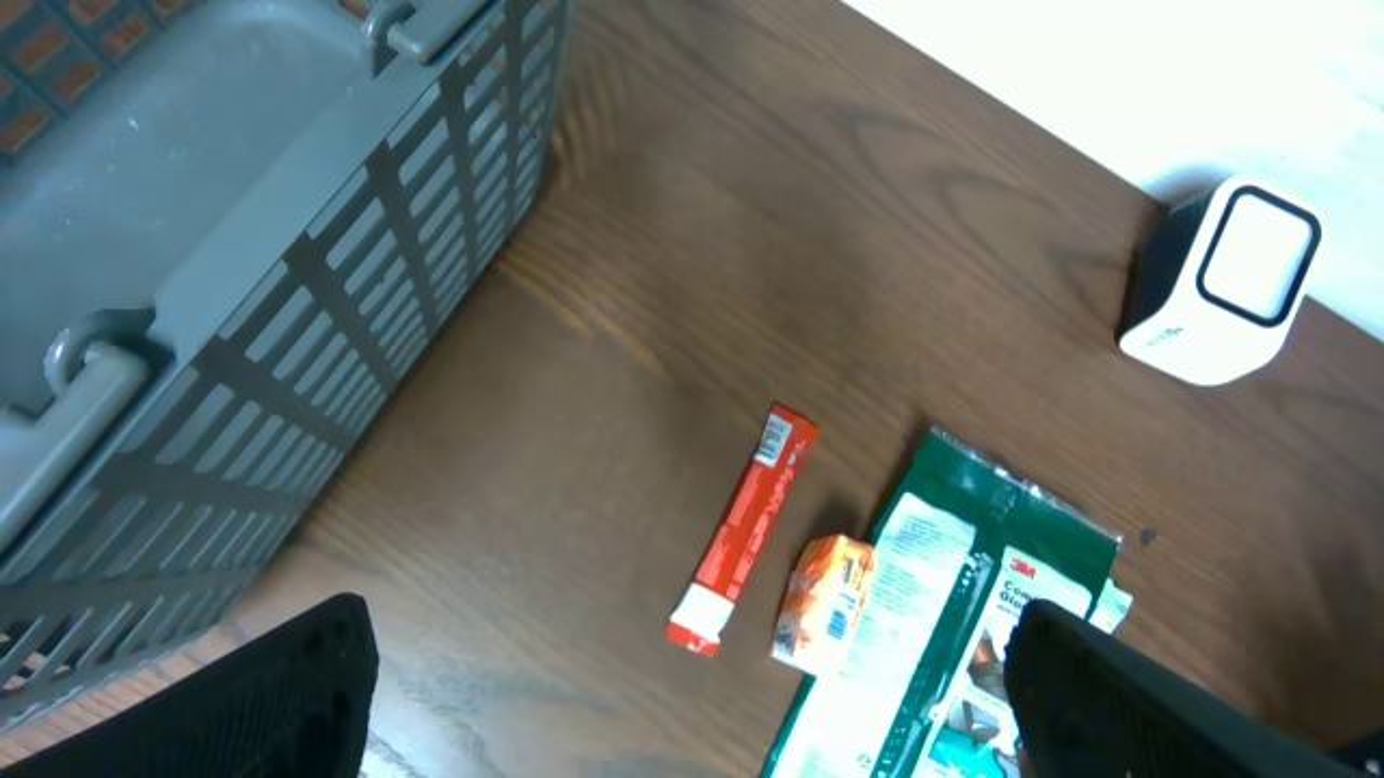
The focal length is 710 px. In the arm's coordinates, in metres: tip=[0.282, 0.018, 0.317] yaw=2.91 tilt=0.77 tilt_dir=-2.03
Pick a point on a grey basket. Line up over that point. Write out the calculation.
Grey basket: pixel (314, 290)
Where the gripper would land: (571, 605)
Gap right in the picture ≈ -0.097 m
Gap up in the picture ≈ 0.099 m
Picture right, in the arm's axes = (cos(yaw), sin(yaw)) = (cos(2.91), sin(2.91)) = (-0.973, 0.230)
Picture up, in the arm's axes = (-sin(yaw), cos(yaw)) = (-0.230, -0.973)
Move = gap right × picture right + gap up × picture up = -0.097 × (-0.973, 0.230) + 0.099 × (-0.230, -0.973) = (0.072, -0.119) m
Target = tip + move = (0.282, 0.018) + (0.072, -0.119) = (0.354, -0.101) m
Length of the move = √(0.072² + (-0.119)²) = 0.139 m
Lined up to begin with (within 0.02 m)? 0.139 ≥ 0.02, so no
